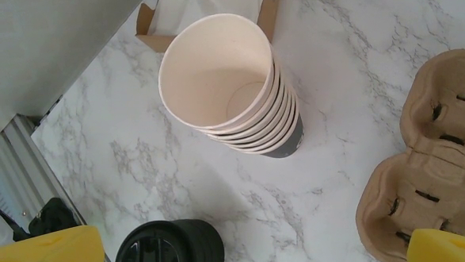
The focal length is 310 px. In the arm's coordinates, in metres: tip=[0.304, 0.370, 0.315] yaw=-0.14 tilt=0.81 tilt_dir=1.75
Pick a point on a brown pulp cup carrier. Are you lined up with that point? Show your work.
Brown pulp cup carrier: at (433, 185)
Spot straight below the gripper: (335, 233)
Offset right in the image ≈ 0.099 m
Offset up in the image ≈ 0.044 m
Image right, in the arm's axes = (cos(yaw), sin(yaw)) = (cos(-0.14), sin(-0.14)) = (0.990, -0.140)
Image up, in the arm's axes = (-sin(yaw), cos(yaw)) = (0.140, 0.990)
Move = offset right · image right + offset up · image up = 0.099 · (0.990, -0.140) + 0.044 · (0.140, 0.990) = (0.104, 0.030) m
New position = tip + move = (0.304, 0.370) + (0.104, 0.030) = (0.408, 0.400) m
Length of the move = √(0.104² + 0.030²) = 0.108 m
Lined up (within 0.02 m)? 0.108 ≥ 0.02, so no
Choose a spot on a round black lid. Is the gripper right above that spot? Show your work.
Round black lid: at (154, 258)
Spot straight below the gripper: (335, 233)
Offset right in the image ≈ -0.170 m
Offset up in the image ≈ -0.025 m
Image right, in the arm's axes = (cos(yaw), sin(yaw)) = (cos(-0.14), sin(-0.14)) = (0.990, -0.140)
Image up, in the arm's axes = (-sin(yaw), cos(yaw)) = (0.140, 0.990)
Move = offset right · image right + offset up · image up = -0.170 · (0.990, -0.140) + (-0.025) · (0.140, 0.990) = (-0.172, -0.001) m
New position = tip + move = (0.304, 0.370) + (-0.172, -0.001) = (0.132, 0.369) m
Length of the move = √((-0.172)² + (-0.001)²) = 0.172 m
Lined up (within 0.02 m)? 0.172 ≥ 0.02, so no
